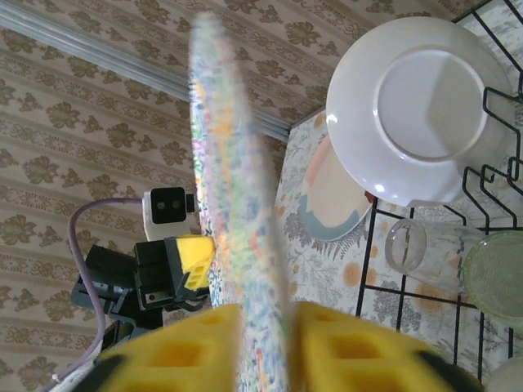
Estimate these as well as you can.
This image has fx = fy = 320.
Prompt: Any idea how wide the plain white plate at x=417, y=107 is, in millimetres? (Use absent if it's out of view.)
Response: 154 millimetres

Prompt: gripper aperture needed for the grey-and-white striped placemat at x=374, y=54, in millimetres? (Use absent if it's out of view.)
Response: absent

